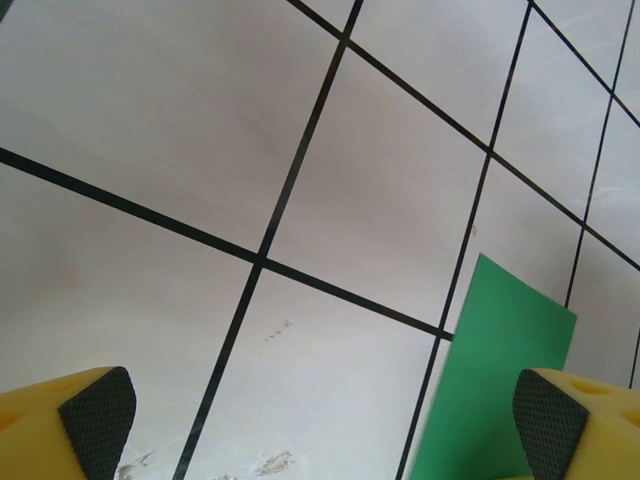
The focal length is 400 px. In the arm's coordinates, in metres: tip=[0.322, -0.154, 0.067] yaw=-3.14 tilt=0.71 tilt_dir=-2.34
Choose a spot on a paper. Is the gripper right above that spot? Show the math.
Paper: pixel (500, 370)
Spot straight below the gripper: (240, 339)
Error right in the image ~ 0.146 m
Error up in the image ~ -0.032 m
Image right, in the arm's axes = (cos(yaw), sin(yaw)) = (cos(-3.14), sin(-3.14)) = (-1.000, -0.002)
Image up, in the arm's axes = (-sin(yaw), cos(yaw)) = (0.002, -1.000)
Move = error right * image right + error up * image up = 0.146 * (-1.000, -0.002) + (-0.032) * (0.002, -1.000) = (-0.146, 0.032) m
Target = tip + move = (0.322, -0.154) + (-0.146, 0.032) = (0.176, -0.122) m
Length of the move = sqrt((-0.146)**2 + 0.032**2) = 0.149 m
Lined up (within 0.02 m)? 0.149 >= 0.02, so no
